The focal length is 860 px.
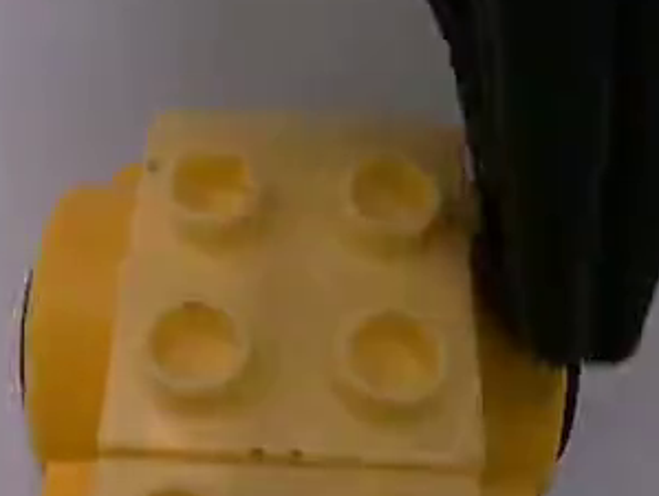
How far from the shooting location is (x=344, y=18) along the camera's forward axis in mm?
159

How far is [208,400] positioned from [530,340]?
2.9cm

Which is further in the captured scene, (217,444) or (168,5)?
(168,5)

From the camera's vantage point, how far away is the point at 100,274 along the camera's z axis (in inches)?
3.32

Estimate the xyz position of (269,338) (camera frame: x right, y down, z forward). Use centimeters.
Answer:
(-0.5, 0.8, 7.2)

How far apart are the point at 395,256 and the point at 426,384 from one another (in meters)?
0.013

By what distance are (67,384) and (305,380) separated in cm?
2.7

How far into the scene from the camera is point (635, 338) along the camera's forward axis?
7.6 cm

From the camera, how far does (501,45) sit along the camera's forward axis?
0.065 meters

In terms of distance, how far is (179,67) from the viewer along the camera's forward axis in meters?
0.150

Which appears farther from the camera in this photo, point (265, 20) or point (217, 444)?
point (265, 20)

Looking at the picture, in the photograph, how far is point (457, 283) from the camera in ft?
0.252

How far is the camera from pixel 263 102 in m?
0.146

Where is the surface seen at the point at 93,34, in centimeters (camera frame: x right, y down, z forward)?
(-4.2, -3.8, 15.4)

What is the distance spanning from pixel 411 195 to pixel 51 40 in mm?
97

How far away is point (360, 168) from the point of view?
0.080 metres

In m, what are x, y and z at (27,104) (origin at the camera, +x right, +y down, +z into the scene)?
(-0.051, -0.024, 0.143)

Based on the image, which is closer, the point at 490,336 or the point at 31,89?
the point at 490,336

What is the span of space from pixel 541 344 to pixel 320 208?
0.075 ft

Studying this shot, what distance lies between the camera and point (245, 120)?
86 millimetres

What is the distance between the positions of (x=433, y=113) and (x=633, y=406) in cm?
5.8
